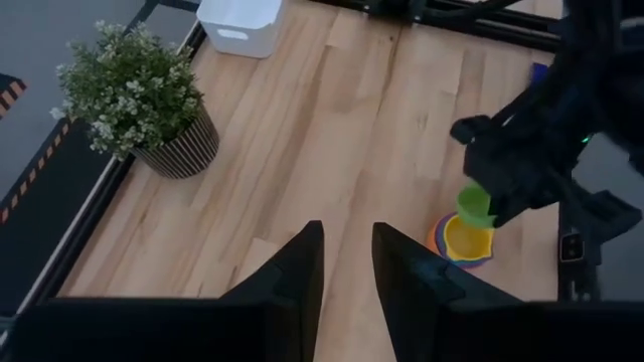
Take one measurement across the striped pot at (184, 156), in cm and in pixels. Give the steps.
Real size: about 11.4 cm
Opposite edges: (153, 169), (214, 129)
Size in the image = sqrt((214 - 153)^2 + (169 - 129)^2) = 73 px
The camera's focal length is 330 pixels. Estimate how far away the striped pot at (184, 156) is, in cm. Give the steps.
Depth = focal length * real size / size in the image = 330 * 11.4 / 73 = 51.5 cm
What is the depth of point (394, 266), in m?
0.086
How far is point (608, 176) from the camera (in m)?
0.565
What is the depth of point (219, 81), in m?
0.633
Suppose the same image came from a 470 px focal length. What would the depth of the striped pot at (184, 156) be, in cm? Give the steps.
Depth = focal length * real size / size in the image = 470 * 11.4 / 73 = 73.4 cm
